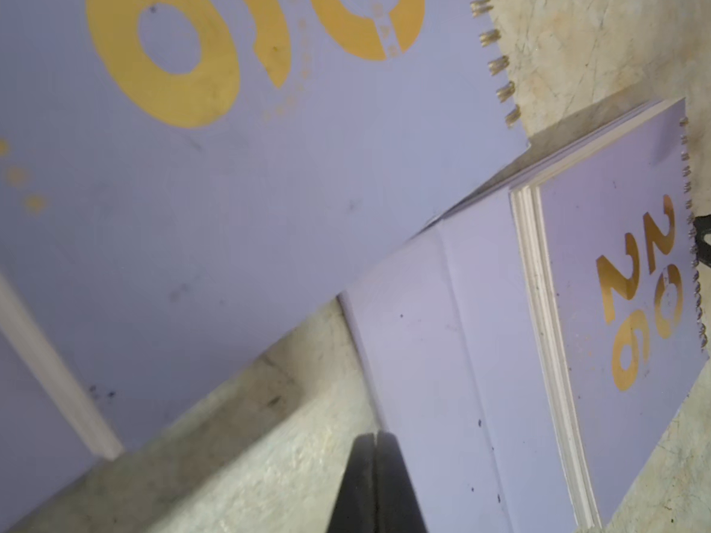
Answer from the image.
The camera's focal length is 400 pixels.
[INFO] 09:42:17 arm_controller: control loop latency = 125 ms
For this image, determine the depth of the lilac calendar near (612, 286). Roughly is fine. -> 17 cm
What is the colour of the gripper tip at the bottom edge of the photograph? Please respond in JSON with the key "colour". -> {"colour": "black"}
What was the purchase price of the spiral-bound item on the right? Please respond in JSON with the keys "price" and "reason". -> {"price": null, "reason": "The purchase price cannot be determined from the photograph."}
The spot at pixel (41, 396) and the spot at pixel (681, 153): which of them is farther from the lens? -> The spot at pixel (681, 153)
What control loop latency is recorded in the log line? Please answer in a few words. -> 125 ms
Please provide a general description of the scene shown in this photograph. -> Two spiral-bound items with lilac covers and large golden numerals rest on a pale, mottled surface. One is close to the camera at the upper left, and the other lies at the right with a folded lilac panel extending from it. A dark, pointed gripper tip is visible at the bottom edge.
